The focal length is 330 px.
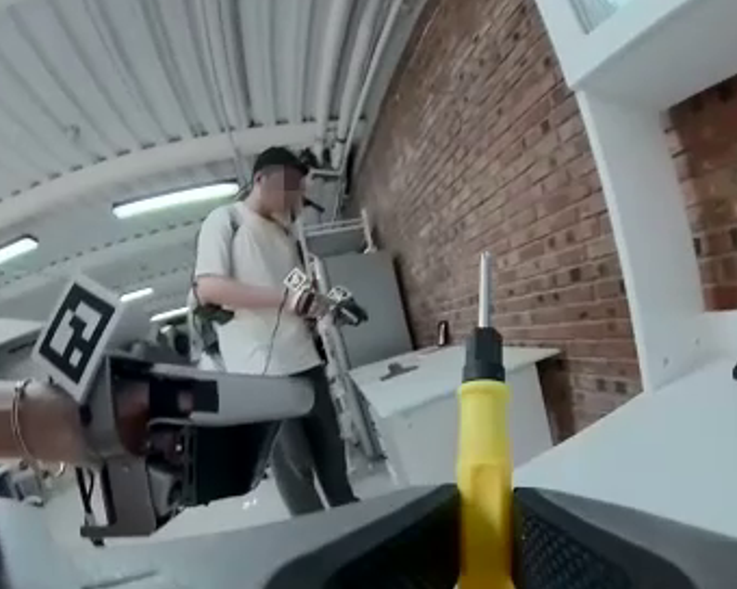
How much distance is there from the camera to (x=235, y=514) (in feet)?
6.355

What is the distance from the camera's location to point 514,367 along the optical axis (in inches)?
36.50

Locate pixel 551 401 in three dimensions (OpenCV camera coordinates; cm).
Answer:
(66.5, 40.5, 104.8)

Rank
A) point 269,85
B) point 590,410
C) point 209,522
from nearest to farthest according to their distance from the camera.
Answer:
point 590,410, point 209,522, point 269,85

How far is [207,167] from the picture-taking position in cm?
338.0

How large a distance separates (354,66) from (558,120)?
151.6cm

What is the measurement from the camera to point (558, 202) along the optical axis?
0.862m

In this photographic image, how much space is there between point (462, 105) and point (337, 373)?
2.013 metres

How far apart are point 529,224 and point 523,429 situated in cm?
69.8

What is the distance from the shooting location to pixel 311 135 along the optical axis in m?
3.050

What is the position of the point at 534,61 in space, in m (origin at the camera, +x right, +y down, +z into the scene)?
(0.453, -0.753, 0.836)

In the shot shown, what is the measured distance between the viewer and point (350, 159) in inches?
137.31

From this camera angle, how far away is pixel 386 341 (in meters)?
2.428

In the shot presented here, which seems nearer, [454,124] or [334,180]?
[454,124]

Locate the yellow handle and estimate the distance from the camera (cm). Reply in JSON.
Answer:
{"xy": [482, 492], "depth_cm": 9.4}

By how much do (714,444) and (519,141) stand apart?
41.93 inches

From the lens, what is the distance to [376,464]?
6.915 ft

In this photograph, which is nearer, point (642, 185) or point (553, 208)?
point (642, 185)
